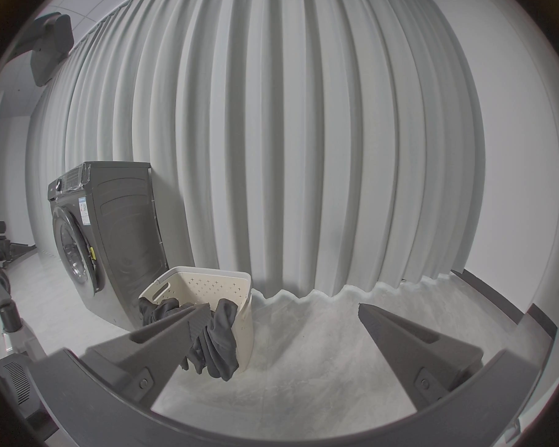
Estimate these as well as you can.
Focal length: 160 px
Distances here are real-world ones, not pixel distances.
What is the distance between the spot at (x=236, y=246) and the spot at (x=312, y=268), measured point to point?
=> 0.450 m
Measure how far the spot at (x=262, y=322) and the spot at (x=368, y=152) are from each other.
=> 1.053 m
For the spot at (x=261, y=166) and the spot at (x=344, y=262), which is farther from the camera?
=> the spot at (x=344, y=262)
Which is closer to where the photo was taken from, the spot at (x=312, y=268) or the spot at (x=262, y=322)?
=> the spot at (x=262, y=322)
What is the distance between the camera and the spot at (x=236, y=246)?
=> 0.834 m
Say the depth of the spot at (x=368, y=152).
=> 0.734 m
Tell me the distance from the camera to the spot at (x=191, y=172).
=> 0.744 m
